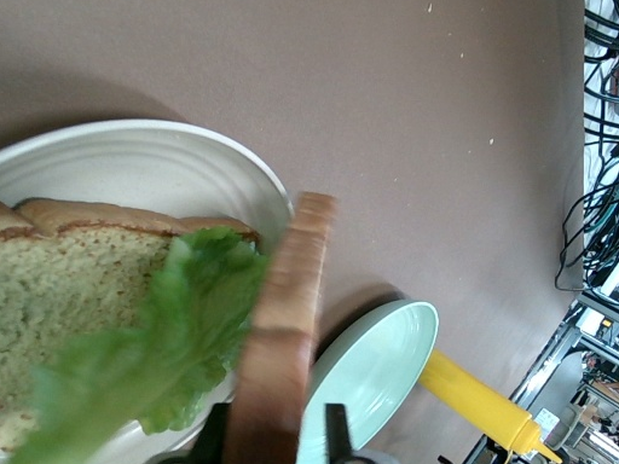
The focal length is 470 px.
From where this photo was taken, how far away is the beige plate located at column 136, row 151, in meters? 0.18
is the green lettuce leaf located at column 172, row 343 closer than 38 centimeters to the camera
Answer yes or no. Yes
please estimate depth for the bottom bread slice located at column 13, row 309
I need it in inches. 6
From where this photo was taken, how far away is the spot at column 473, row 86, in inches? 14
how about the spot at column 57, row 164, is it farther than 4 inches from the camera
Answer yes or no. Yes
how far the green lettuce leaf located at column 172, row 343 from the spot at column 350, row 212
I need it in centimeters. 16
